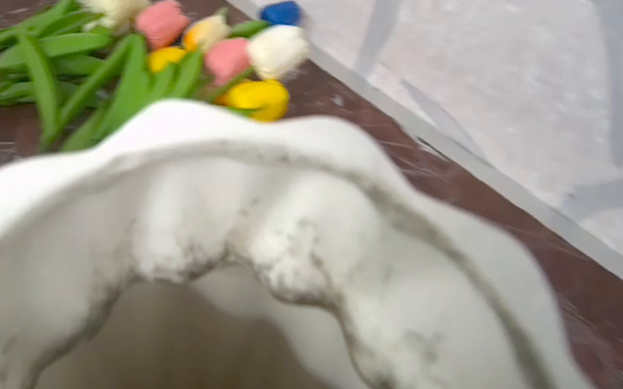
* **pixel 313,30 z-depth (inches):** 20.4
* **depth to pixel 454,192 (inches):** 16.1
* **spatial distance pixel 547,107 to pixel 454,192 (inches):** 3.6
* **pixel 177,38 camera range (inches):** 16.4
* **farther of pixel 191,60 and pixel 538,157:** pixel 538,157
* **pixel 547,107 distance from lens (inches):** 16.1
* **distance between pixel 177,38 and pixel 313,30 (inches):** 6.4
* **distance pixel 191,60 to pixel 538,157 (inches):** 11.2
